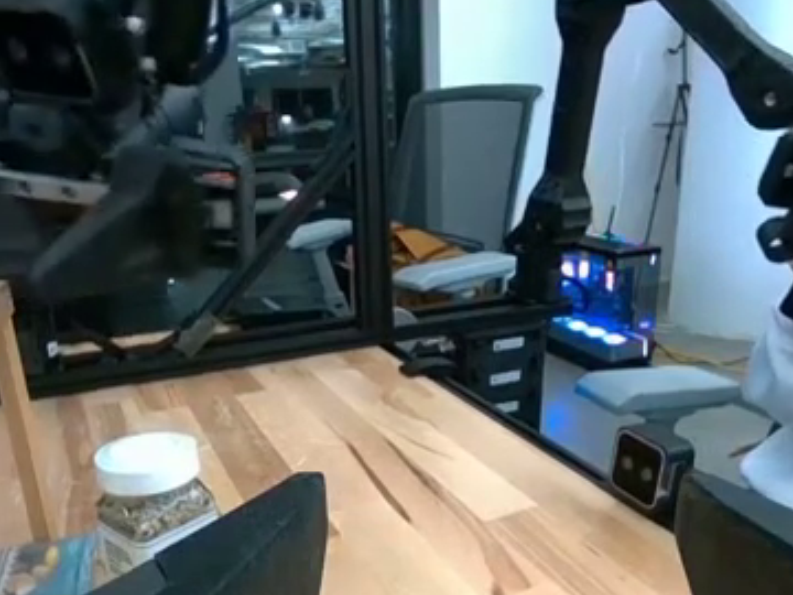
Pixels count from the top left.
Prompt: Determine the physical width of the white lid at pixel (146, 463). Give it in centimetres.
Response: 4.3

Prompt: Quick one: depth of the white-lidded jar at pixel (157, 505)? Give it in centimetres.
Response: 31.6

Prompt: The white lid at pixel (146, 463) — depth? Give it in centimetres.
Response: 31.7

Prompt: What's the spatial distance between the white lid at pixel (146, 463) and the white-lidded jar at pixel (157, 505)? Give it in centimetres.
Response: 1.9

